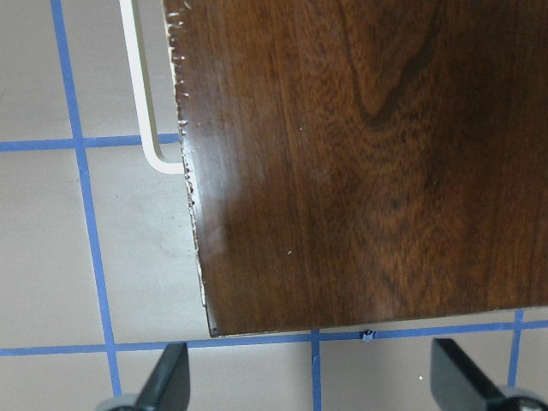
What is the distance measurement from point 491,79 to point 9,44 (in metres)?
0.431

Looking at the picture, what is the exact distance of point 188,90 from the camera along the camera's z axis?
0.663 ft

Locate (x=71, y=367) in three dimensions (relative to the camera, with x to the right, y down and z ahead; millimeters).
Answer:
(-245, 192, 474)

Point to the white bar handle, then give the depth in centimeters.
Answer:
[139, 86], 25.9 centimeters

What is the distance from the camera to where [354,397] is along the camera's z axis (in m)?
0.490

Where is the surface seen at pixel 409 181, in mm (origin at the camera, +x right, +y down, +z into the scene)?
(73, -14, 216)

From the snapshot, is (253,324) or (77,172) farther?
(77,172)

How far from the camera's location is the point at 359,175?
215mm

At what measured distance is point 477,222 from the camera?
8.75 inches

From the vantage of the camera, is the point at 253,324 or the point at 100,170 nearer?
the point at 253,324

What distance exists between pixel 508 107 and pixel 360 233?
0.331ft

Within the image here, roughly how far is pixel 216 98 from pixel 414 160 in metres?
0.110

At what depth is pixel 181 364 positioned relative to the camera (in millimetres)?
135

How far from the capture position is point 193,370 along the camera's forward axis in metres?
0.477

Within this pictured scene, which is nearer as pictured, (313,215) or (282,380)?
(313,215)

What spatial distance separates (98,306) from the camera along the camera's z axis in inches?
17.98

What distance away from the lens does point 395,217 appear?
221 mm

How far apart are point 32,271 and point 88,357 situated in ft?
0.395
